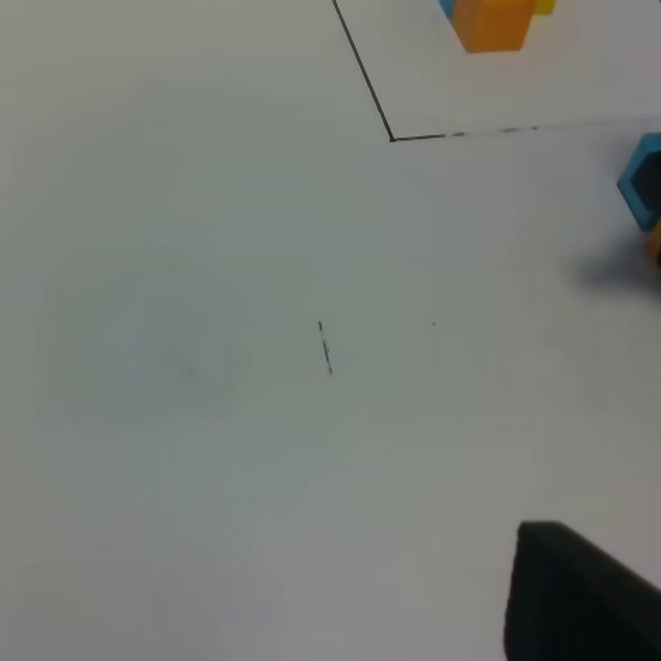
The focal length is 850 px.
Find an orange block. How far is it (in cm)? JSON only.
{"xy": [487, 24], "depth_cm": 57.5}
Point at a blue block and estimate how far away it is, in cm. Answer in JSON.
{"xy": [653, 141], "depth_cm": 48.1}
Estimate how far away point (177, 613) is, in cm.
35.5
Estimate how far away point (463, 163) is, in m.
0.53
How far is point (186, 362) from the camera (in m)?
0.43
